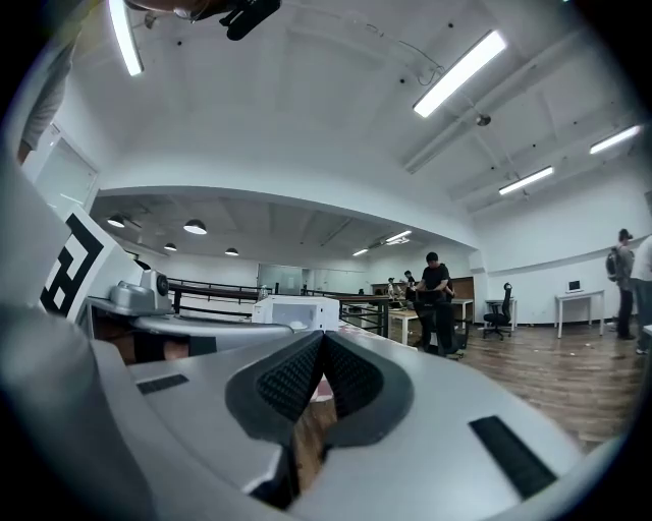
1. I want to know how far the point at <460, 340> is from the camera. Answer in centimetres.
130.4 centimetres.
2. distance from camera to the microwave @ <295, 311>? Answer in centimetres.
111.7 centimetres.
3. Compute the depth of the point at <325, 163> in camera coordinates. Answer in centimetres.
202.3 centimetres.
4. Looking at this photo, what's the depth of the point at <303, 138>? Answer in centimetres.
195.1 centimetres.
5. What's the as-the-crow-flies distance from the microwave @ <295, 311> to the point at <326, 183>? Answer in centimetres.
165.4 centimetres.
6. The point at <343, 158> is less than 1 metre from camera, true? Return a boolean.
False
